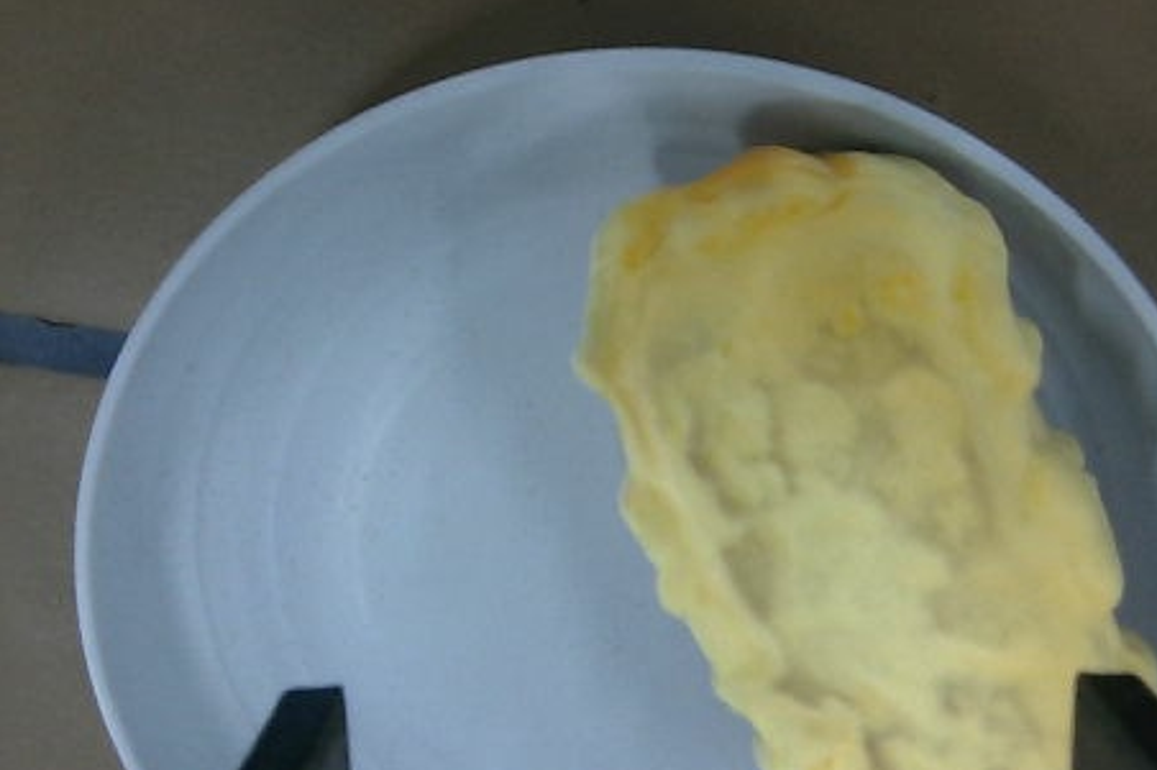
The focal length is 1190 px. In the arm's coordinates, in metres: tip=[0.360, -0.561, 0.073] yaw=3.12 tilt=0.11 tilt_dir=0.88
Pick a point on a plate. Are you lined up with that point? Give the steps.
Plate: at (349, 482)
Going straight down, the gripper lands at: (701, 595)
Error right in the image ≈ -0.067 m
Error up in the image ≈ 0.006 m
Image right, in the arm's axes = (cos(yaw), sin(yaw)) = (cos(3.12), sin(3.12)) = (-1.000, 0.022)
Image up, in the arm's axes = (-sin(yaw), cos(yaw)) = (-0.022, -1.000)
Move = error right * image right + error up * image up = -0.067 * (-1.000, 0.022) + 0.006 * (-0.022, -1.000) = (0.067, -0.007) m
Goal = tip + move = (0.360, -0.561) + (0.067, -0.007) = (0.427, -0.568) m
Distance to move = sqrt(0.067^2 + (-0.007)^2) = 0.067 m
Lined up (within 0.02 m)? 0.067 >= 0.02, so no
